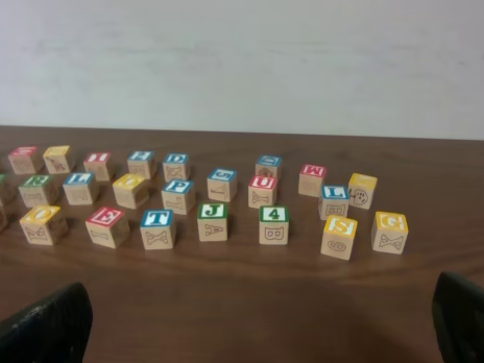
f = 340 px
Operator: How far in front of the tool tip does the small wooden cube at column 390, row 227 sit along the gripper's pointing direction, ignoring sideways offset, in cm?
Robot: 21.9 centimetres along the approach axis.
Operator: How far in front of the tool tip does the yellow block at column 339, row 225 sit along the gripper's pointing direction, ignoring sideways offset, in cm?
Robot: 22.2 centimetres along the approach axis.
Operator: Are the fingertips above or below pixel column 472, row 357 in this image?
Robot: In the image, the fingertips are above pixel column 472, row 357.
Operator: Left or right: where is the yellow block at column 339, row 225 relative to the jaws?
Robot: Should be right.
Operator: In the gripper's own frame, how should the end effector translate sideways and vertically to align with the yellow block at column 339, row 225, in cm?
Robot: It's 8.4 centimetres to the right and 10.6 centimetres down in the gripper's frame.
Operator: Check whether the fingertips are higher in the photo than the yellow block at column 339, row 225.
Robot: No.
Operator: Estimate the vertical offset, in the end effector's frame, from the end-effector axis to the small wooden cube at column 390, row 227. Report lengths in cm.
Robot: Shift 10.7 centimetres down.
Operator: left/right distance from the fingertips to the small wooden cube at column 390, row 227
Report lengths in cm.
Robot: Looks like 13.5 centimetres to the right.
